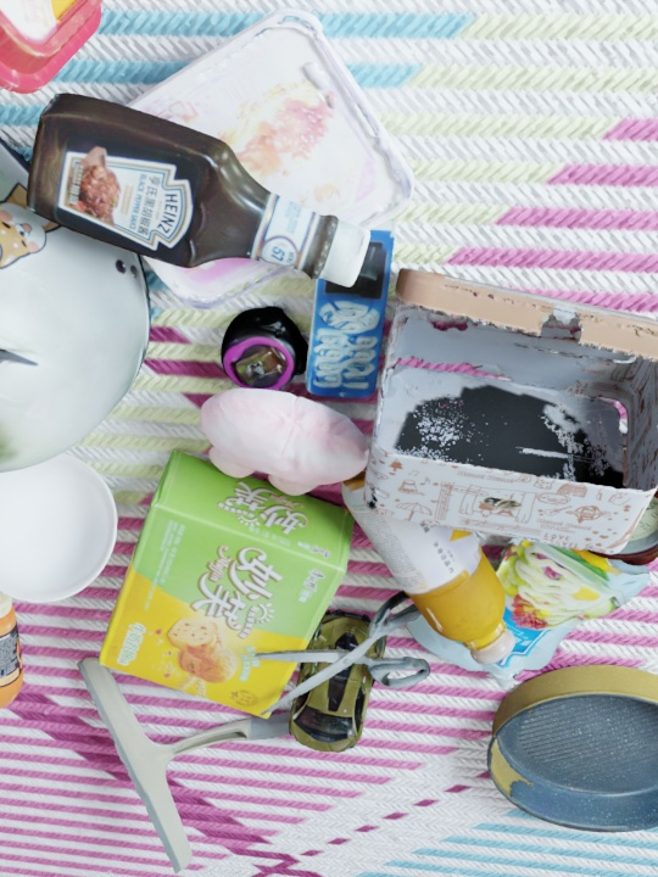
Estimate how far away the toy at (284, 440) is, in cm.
79.4
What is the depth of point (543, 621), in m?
0.88
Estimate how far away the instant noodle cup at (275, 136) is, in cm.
67.5
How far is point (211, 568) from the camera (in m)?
0.88
